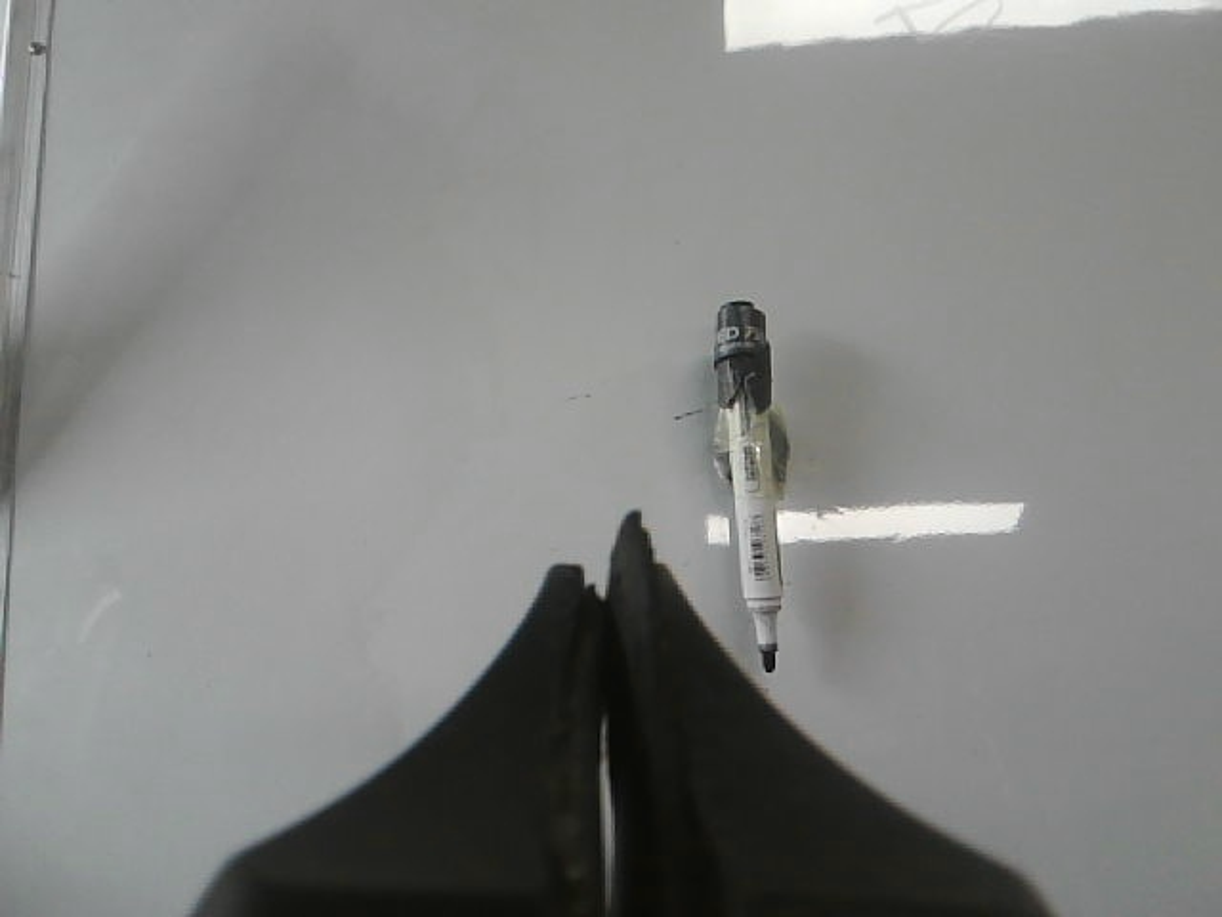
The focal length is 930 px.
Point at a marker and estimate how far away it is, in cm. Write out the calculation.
Location: (749, 421)
Edges: (732, 302), (777, 612)
Size in the image = sqrt((777 - 732)**2 + (612 - 302)**2) = 313 px
Real size ~ 11.6 cm
Distance = focal length * real size / size in the image = 930 * 11.6 / 313 = 34.5 cm
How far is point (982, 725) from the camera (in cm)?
34.9
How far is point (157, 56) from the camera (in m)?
0.425
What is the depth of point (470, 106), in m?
0.412
